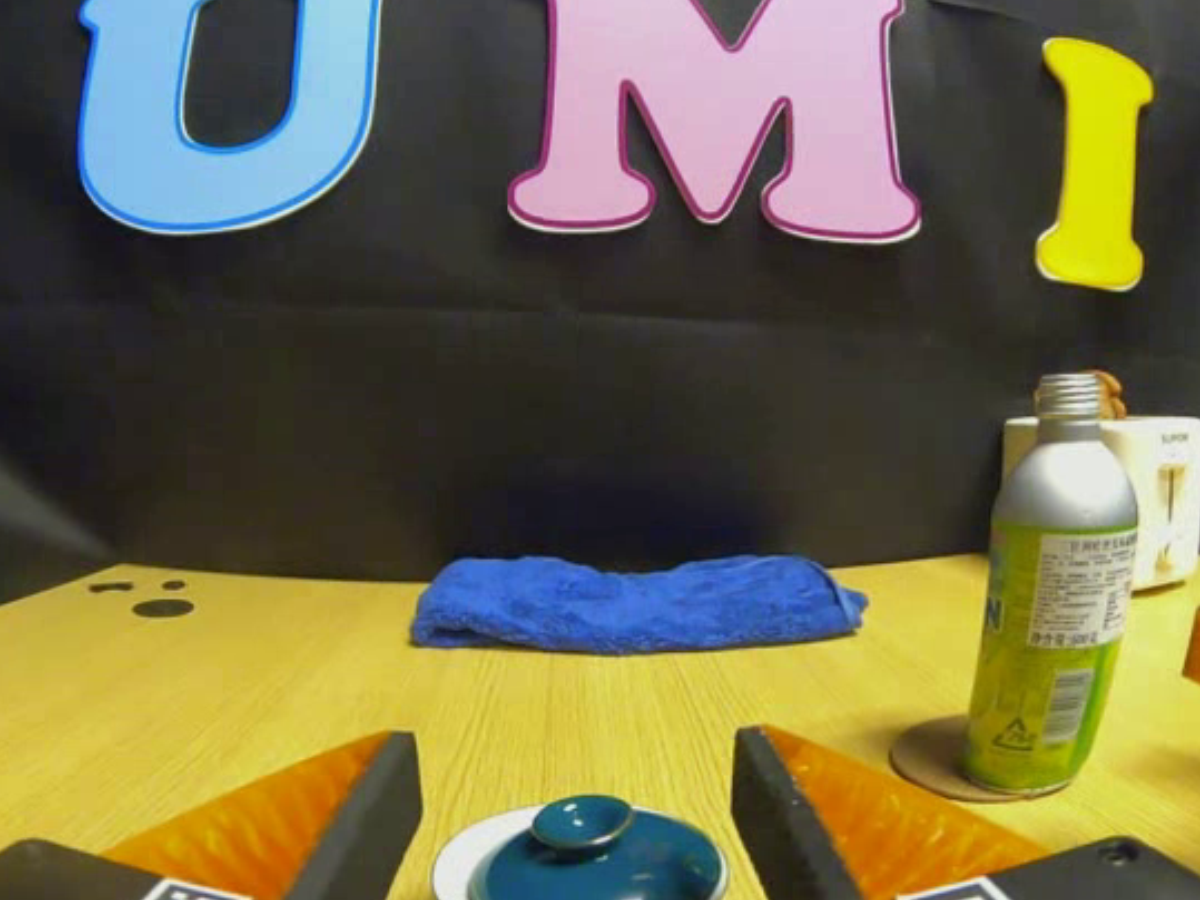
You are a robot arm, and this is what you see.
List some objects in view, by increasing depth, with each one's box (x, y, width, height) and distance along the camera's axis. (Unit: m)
1. green bottle: [962, 372, 178, 421], 0.204 m
2. round coaster: [891, 715, 173, 89], 0.263 m
3. blue towel: [412, 557, 454, 98], 0.508 m
4. yellow letter: [1035, 38, 118, 254], 0.562 m

